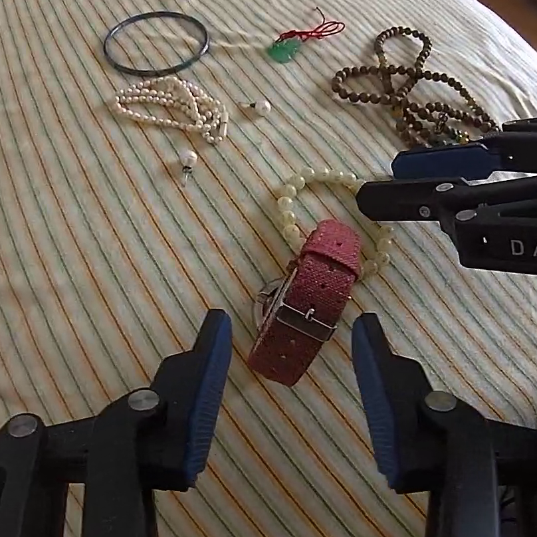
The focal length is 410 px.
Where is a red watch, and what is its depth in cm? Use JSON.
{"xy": [303, 314], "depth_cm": 12.5}
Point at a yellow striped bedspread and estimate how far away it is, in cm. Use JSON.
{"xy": [55, 257], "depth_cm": 16.3}
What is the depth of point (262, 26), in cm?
26.8
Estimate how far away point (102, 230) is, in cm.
17.4
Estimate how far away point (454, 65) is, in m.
0.289
